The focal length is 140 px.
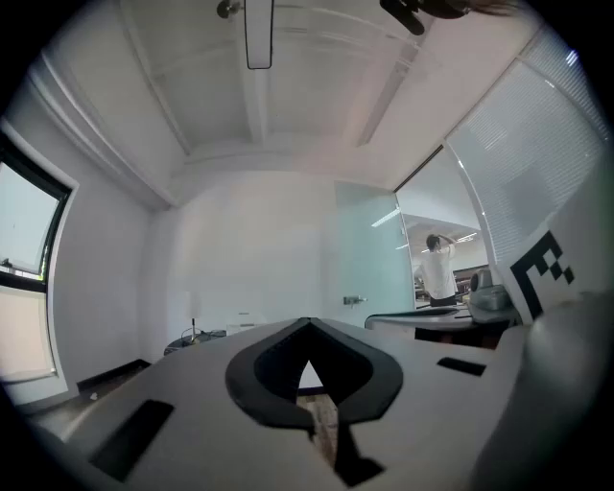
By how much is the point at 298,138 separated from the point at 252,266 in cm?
202.3

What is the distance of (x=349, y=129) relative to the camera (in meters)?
1.890

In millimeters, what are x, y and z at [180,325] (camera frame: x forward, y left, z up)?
(1085, 1283, -803)

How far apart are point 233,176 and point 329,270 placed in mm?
1573

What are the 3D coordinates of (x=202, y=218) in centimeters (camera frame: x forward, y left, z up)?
(139.4, 115.7, 31.9)

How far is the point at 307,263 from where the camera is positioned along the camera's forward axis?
1398mm

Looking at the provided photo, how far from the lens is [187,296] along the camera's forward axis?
0.752m

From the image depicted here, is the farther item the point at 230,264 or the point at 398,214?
the point at 398,214

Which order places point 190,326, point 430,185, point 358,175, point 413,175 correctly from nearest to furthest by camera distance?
point 190,326 < point 413,175 < point 358,175 < point 430,185

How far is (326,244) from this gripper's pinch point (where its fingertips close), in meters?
1.374

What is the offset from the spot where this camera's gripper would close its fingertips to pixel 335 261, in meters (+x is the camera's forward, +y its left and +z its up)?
(1.323, -0.274, -0.093)

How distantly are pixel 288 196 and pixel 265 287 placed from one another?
39.36 inches

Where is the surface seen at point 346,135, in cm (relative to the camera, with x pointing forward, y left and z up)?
(199.2, -64.9, 182.6)

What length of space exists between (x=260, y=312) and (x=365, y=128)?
280.1cm

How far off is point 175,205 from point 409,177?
2.842 meters

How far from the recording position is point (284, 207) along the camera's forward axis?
152.2 cm

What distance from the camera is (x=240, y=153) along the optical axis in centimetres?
178.4

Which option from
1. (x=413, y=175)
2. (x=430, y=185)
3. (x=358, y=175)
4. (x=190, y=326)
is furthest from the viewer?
(x=430, y=185)

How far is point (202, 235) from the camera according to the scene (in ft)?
4.422

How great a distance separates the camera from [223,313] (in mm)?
1184

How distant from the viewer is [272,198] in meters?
1.538

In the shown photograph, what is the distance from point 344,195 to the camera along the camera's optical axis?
5.105 ft

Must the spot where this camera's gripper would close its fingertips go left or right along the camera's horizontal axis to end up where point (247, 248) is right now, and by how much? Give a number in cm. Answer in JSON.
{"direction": "left", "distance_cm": 60.0}

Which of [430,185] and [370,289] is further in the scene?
[430,185]

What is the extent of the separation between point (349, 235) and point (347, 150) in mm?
1593

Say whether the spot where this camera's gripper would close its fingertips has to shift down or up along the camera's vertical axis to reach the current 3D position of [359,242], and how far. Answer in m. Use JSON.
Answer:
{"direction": "up", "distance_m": 0.101}

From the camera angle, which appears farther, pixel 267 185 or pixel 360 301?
pixel 267 185
